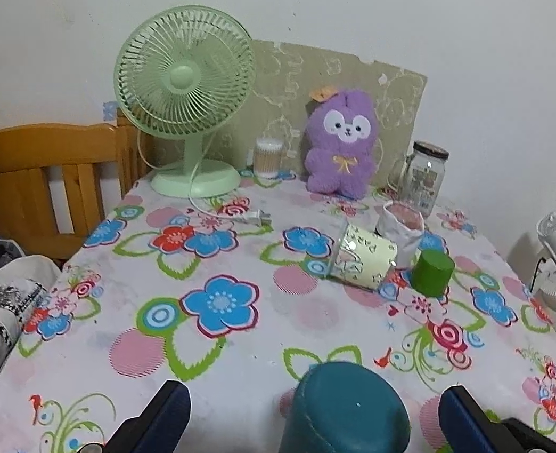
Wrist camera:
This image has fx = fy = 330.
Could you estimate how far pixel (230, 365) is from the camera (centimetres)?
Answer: about 26.9 centimetres
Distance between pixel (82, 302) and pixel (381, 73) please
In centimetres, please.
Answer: about 66.6 centimetres
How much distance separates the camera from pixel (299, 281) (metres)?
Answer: about 0.386 metres
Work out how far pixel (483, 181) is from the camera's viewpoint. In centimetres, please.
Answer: about 72.3 centimetres
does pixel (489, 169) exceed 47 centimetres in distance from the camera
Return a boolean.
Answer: true
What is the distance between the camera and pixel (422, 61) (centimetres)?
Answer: about 60.1 centimetres
